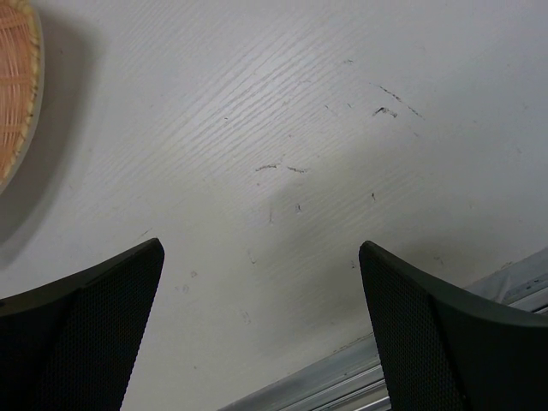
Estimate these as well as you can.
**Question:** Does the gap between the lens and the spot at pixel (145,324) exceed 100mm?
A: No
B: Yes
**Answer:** B

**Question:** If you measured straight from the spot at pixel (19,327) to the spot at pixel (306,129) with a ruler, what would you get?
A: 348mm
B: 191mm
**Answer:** B

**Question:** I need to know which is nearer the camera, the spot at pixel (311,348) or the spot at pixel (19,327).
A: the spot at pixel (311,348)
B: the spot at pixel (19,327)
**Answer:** B

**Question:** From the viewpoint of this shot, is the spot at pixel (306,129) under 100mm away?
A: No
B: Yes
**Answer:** A

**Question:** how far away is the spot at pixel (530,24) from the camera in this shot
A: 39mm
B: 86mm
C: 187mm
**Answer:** C

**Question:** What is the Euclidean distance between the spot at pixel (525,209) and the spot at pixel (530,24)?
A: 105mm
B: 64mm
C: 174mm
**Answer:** A

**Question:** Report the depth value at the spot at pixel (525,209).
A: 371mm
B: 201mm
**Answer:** B

